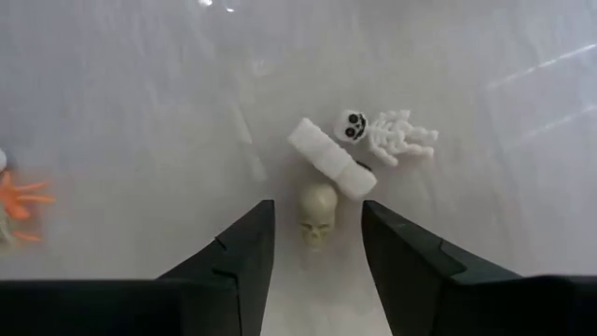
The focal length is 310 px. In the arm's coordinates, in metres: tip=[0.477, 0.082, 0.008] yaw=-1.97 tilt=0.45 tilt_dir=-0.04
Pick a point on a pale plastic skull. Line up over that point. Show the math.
Pale plastic skull: at (317, 214)
Where the gripper would land: (326, 218)
Error right in the picture: about -0.003 m
Error up in the picture: about 0.002 m
Picture right, in the arm's axes = (cos(yaw), sin(yaw)) = (cos(-1.97), sin(-1.97)) = (-0.389, -0.921)
Picture up, in the arm's axes = (-sin(yaw), cos(yaw)) = (0.921, -0.389)
Move = error right * picture right + error up * picture up = -0.003 * (-0.389, -0.921) + 0.002 * (0.921, -0.389) = (0.003, 0.002) m
Target = tip + move = (0.477, 0.082) + (0.003, 0.002) = (0.480, 0.084) m
Length of the move = sqrt(0.003^2 + 0.002^2) = 0.004 m
Lined up before moving (within 0.02 m)? 0.004 < 0.02, so yes
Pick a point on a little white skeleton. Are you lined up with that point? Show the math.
Little white skeleton: at (389, 135)
Where the gripper would land: (326, 218)
Error right in the picture: about 0.022 m
Error up in the picture: about 0.029 m
Picture right, in the arm's axes = (cos(yaw), sin(yaw)) = (cos(-1.97), sin(-1.97)) = (-0.389, -0.921)
Picture up, in the arm's axes = (-sin(yaw), cos(yaw)) = (0.921, -0.389)
Move = error right * picture right + error up * picture up = 0.022 * (-0.389, -0.921) + 0.029 * (0.921, -0.389) = (0.018, -0.032) m
Target = tip + move = (0.477, 0.082) + (0.018, -0.032) = (0.495, 0.050) m
Length of the move = sqrt(0.018^2 + (-0.032)^2) = 0.037 m
Lined up (within 0.02 m)? 0.037 >= 0.02, so no
